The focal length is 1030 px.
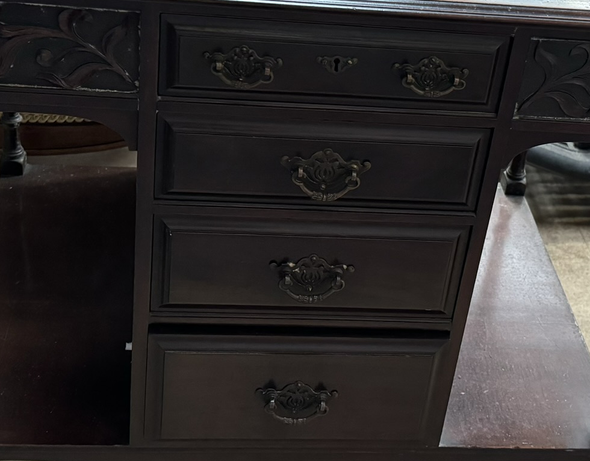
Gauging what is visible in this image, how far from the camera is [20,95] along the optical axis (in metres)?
0.89

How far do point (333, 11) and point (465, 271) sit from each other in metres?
0.33

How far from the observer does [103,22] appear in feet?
2.81

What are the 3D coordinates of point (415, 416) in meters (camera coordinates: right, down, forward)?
(0.13, 0.20, 1.13)

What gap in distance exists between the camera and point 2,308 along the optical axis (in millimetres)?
1284

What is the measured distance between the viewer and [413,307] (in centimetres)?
105

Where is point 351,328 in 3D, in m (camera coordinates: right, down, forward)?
(0.06, 0.10, 1.08)

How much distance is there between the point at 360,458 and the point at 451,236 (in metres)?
0.31

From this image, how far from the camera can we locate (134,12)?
2.79ft

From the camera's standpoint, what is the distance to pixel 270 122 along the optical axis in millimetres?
921

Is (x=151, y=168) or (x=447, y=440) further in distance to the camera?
(x=447, y=440)

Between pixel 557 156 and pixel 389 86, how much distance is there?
1.20 meters

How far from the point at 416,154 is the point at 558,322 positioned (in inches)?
20.4

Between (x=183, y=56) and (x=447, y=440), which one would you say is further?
(x=447, y=440)

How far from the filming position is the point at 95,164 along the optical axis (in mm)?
1663

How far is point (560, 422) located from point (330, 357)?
315mm

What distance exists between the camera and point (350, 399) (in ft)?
3.65

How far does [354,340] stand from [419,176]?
8.1 inches

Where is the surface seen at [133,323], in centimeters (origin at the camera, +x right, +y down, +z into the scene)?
(-17, 10, 106)

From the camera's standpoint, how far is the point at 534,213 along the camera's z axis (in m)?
2.04

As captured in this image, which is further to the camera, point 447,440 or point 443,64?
point 447,440
